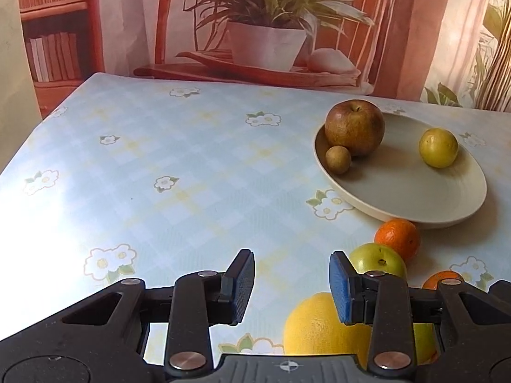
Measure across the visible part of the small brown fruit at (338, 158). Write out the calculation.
Actual size ≈ 3.0 cm
Opposite edges: (337, 145), (340, 175)
Size in pixels = √((340 − 337)² + (175 − 145)²) = 30 px
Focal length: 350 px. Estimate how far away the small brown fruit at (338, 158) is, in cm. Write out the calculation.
Depth = focal length × actual size / size in pixels = 350 × 3.0 / 30 = 35.0 cm
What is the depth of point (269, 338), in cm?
22.0
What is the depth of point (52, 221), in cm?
27.0
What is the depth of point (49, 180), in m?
0.310
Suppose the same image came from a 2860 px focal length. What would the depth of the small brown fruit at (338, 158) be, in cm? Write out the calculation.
Depth = focal length × actual size / size in pixels = 2860 × 3.0 / 30 = 286.0 cm
